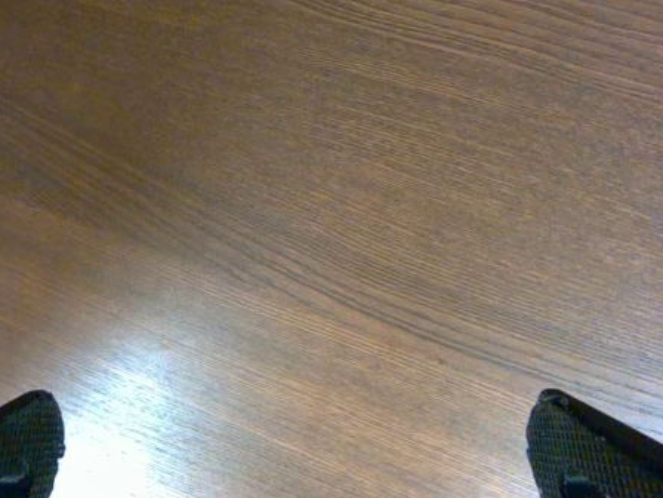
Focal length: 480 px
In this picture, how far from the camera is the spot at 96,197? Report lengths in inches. 12.8
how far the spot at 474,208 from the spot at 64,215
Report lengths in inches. 11.0
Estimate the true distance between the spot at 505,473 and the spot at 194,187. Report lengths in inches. 10.5
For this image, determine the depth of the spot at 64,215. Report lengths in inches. 13.1
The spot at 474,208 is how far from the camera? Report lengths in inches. 11.1
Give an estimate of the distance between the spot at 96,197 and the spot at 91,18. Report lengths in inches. 4.7
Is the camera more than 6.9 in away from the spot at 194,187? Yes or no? yes
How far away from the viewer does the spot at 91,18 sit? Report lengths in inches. 12.1
